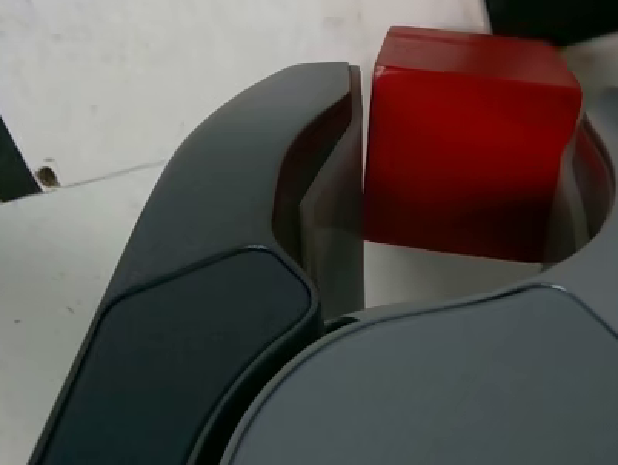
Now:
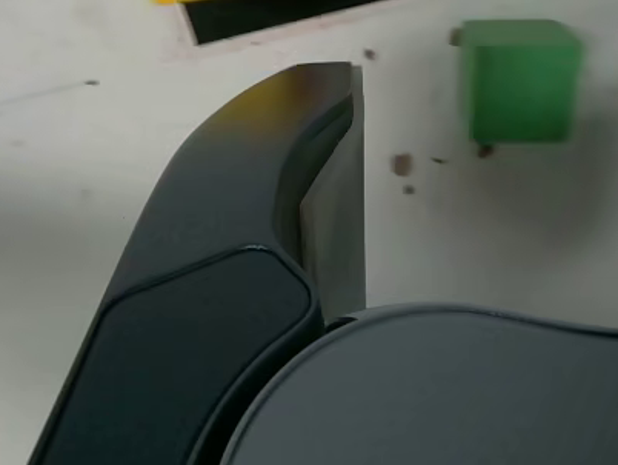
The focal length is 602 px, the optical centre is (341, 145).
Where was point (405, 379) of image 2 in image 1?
on the gripper
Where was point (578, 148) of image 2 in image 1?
out of view
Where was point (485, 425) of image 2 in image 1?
on the gripper
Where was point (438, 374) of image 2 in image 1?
on the gripper
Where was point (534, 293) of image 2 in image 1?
out of view
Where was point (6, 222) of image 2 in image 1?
hidden
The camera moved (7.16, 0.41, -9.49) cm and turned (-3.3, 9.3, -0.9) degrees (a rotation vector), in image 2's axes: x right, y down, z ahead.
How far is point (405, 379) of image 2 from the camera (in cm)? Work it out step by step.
In image 1: it moves with the camera, so can't triangulate
Estimated depth ≈ 5.9 cm
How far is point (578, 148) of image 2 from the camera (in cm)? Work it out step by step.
In image 1: out of view, so can't triangulate
Estimated depth ≈ 26.6 cm
